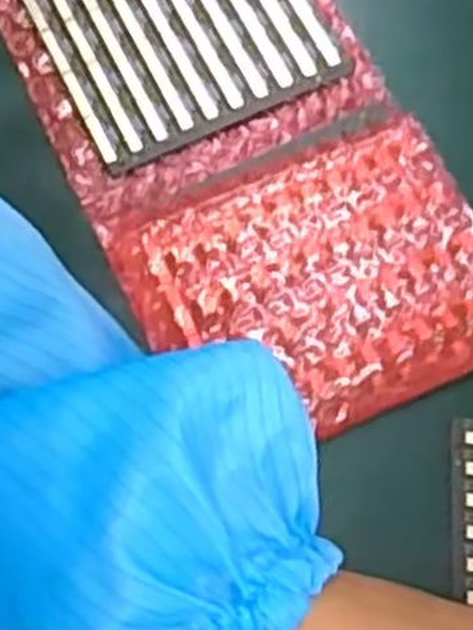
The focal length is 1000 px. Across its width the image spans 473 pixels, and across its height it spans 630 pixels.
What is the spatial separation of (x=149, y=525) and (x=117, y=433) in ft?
0.076

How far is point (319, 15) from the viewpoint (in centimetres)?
37.4

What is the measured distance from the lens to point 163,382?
251 millimetres

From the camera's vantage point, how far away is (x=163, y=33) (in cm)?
36.3

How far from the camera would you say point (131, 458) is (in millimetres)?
241

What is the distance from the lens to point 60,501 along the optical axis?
242 millimetres

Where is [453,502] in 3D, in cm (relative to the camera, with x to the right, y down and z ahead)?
(6.9, 6.0, 33.4)

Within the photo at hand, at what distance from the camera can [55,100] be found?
35.4cm

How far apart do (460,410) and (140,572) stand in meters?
0.147

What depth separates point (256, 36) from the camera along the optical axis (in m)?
0.367

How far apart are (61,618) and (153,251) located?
13.7 cm

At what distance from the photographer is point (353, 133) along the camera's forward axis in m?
0.360

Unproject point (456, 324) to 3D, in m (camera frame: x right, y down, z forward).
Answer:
(0.072, 0.003, 0.342)

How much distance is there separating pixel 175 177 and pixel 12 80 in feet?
0.233

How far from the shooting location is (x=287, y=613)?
0.812ft

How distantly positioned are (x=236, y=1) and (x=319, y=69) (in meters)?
0.041

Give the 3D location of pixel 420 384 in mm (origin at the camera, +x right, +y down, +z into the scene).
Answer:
(60, 22, 337)

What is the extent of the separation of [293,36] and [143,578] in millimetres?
216
